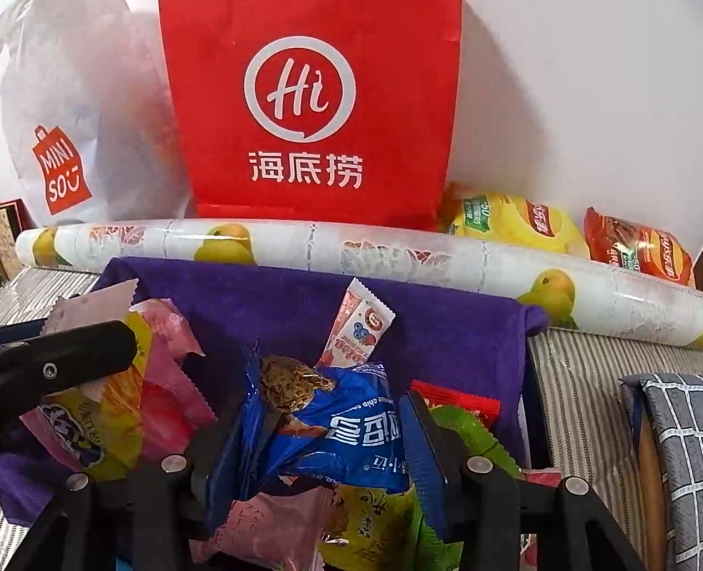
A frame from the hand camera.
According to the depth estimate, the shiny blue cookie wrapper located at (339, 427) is 10.0 centimeters from the camera.
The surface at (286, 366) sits 11.3 centimeters from the camera.
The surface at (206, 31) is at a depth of 18.7 centimeters.
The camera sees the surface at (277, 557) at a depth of 10.8 centimeters.
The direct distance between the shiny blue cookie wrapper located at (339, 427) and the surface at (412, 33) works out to 23.1 centimeters.
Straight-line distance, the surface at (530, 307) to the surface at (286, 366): 17.8 centimeters.
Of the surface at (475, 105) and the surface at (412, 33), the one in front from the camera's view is the surface at (412, 33).
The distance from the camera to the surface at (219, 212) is 29.8 centimeters.
